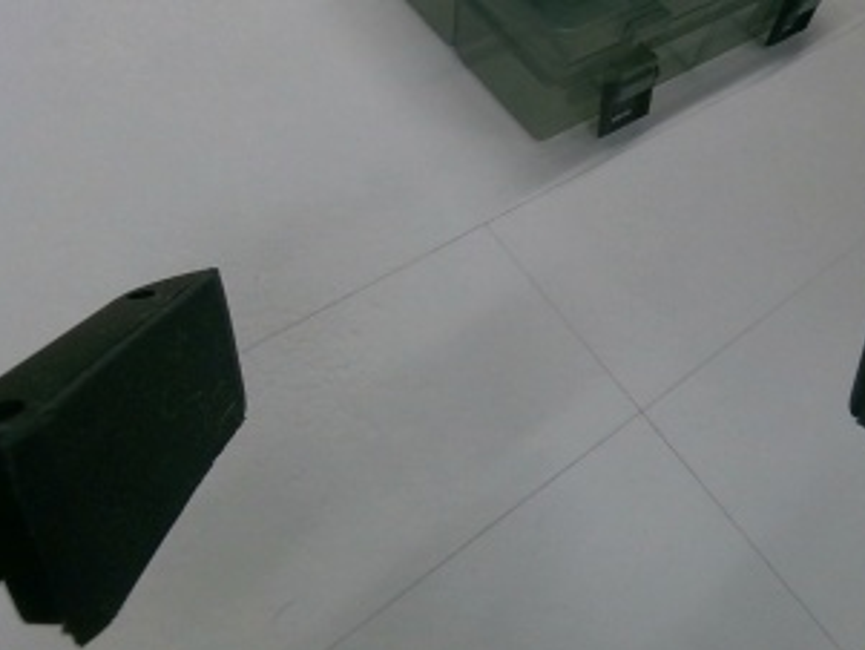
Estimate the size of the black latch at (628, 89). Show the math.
Physical size ~ 3.3 cm
Edge pixels: (617, 129), (641, 46)
Size in the image = sqrt((641 - 617)**2 + (129 - 46)**2) = 86 px
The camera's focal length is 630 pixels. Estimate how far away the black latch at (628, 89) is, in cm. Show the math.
Distance = focal length * physical size / size in the image = 630 * 3.3 / 86 = 24.2 cm
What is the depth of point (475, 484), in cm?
19.7
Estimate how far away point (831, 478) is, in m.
0.216
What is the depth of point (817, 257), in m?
0.259
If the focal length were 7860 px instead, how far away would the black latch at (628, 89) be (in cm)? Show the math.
Distance = focal length * physical size / size in the image = 7860 * 3.3 / 86 = 301.6 cm
